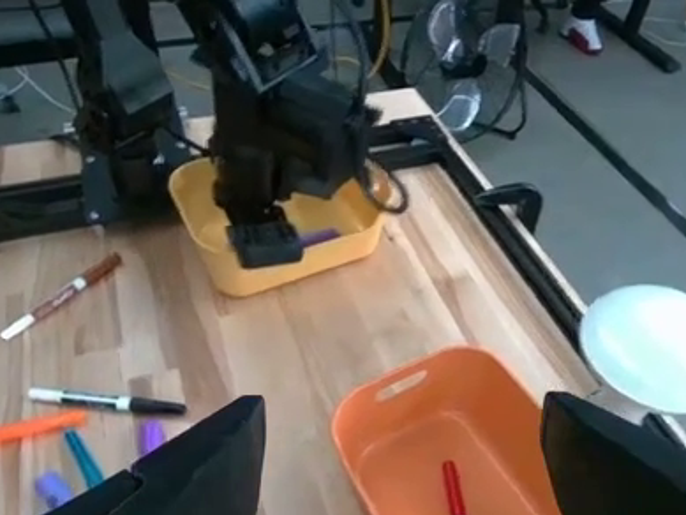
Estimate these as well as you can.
Quick check: fingertips to the purple marker at pixel (53, 487), along the approach axis, how far?
Answer:
26.2cm
how much sideways and how much vertical for the gripper to target the purple marker at pixel (53, 487)
Answer:
24.2cm left, 21.7cm down
Sideways adjustment for the orange bin at pixel (448, 408)?
Answer:
6.6cm right
Given the gripper's current pointing direction, how far ahead of the fingertips is the orange bin at pixel (448, 408)?
Answer:
33.4cm
